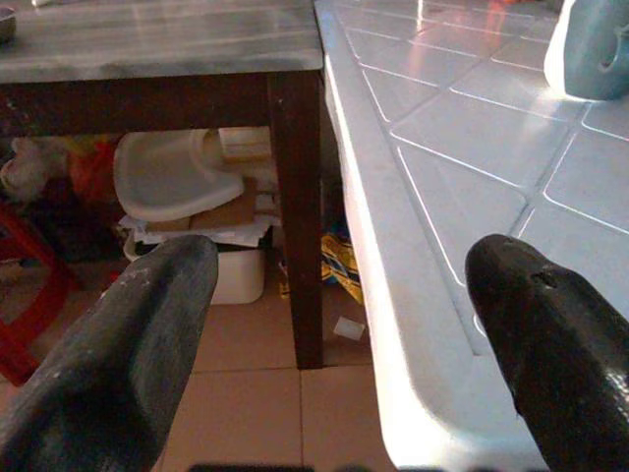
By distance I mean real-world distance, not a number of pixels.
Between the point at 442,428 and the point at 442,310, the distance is 4.5 centimetres.
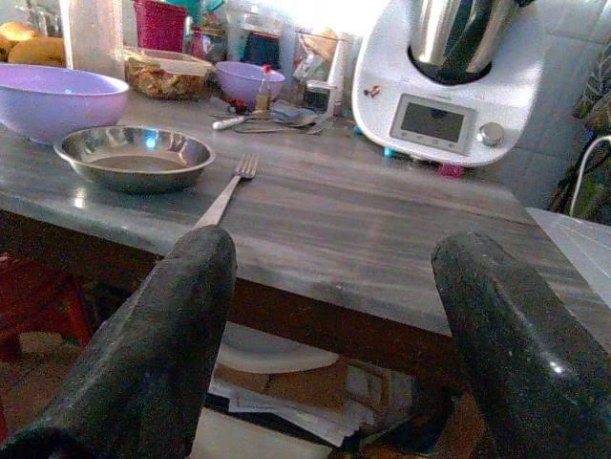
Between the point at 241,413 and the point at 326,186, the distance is 49.9 centimetres.
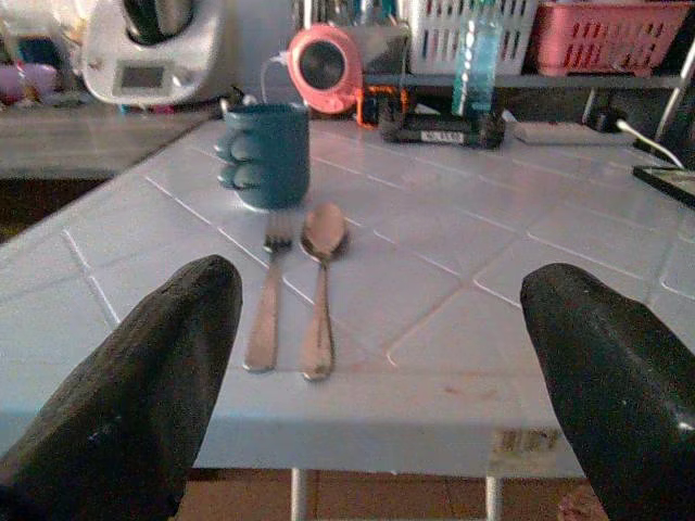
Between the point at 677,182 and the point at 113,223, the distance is 59.3 centimetres.
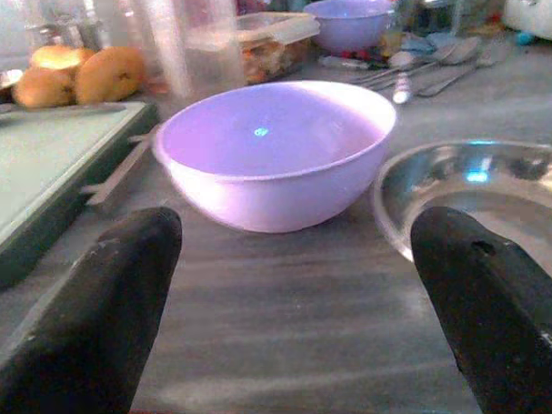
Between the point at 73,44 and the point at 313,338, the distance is 62.3 centimetres.
